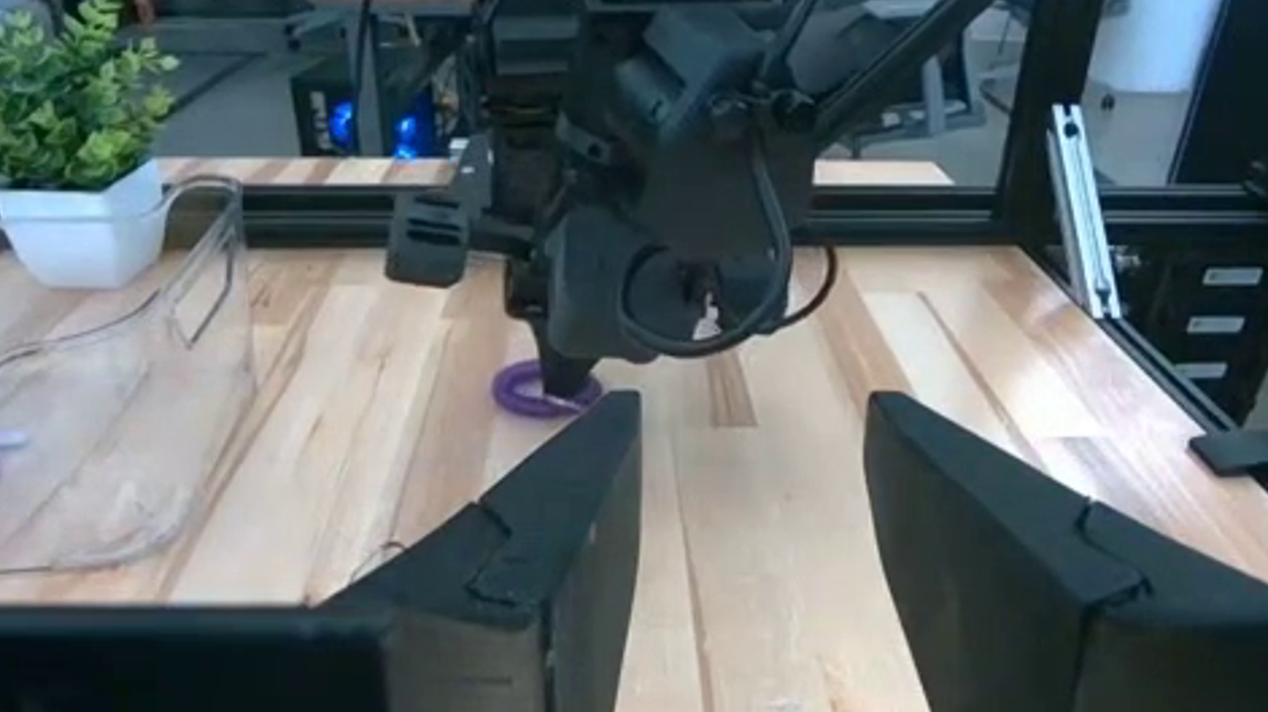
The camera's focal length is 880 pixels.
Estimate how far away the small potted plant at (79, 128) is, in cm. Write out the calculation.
Real size ≈ 11.8 cm
Edges: (2, 182), (174, 62)
Size in the image = sqrt((174 - 2)^2 + (182 - 62)^2) = 210 px
Depth = focal length * real size / size in the image = 880 * 11.8 / 210 = 49.4 cm
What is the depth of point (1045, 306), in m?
0.568
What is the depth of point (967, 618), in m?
0.078
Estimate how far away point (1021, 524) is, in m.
0.071
